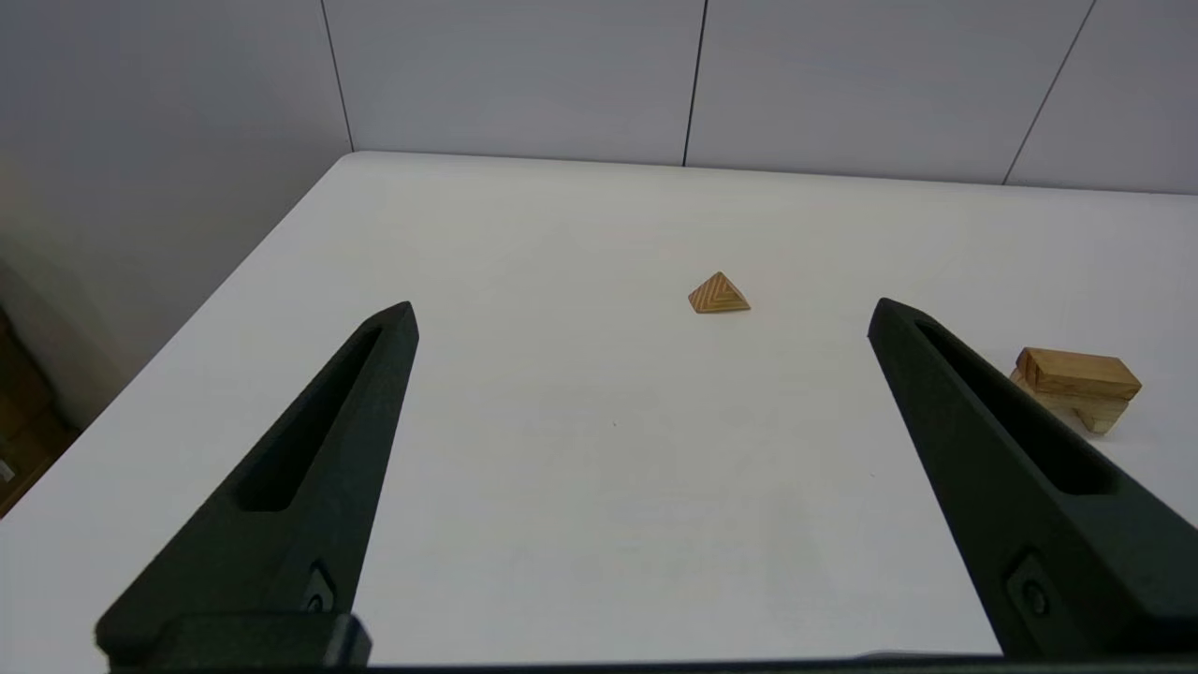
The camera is 29 cm above the table.
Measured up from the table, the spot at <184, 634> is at 23 cm.
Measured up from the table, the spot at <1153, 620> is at 23 cm.
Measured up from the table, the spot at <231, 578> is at 22 cm.
